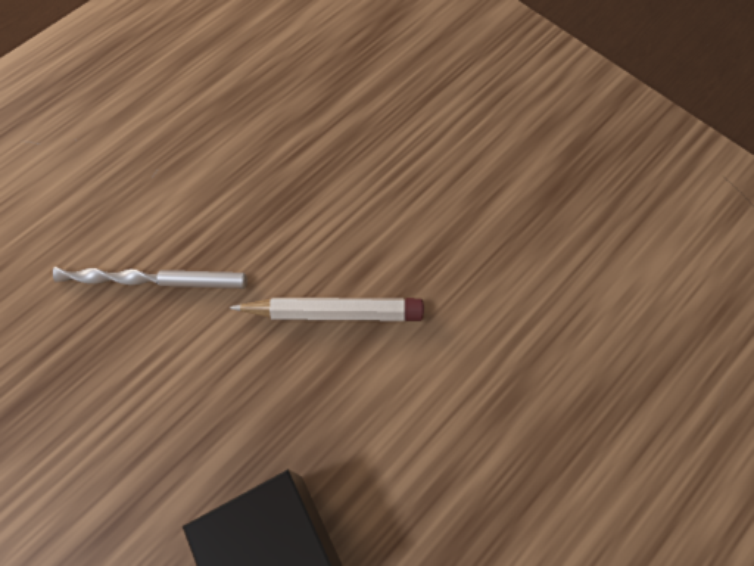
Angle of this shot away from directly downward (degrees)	22°
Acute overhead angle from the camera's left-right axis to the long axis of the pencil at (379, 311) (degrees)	1°
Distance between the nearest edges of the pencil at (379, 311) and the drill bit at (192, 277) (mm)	8 mm
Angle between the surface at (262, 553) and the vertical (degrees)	90°
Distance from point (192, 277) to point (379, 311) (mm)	86 mm
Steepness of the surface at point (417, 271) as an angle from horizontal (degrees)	0°
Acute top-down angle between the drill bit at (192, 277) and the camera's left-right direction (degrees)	2°
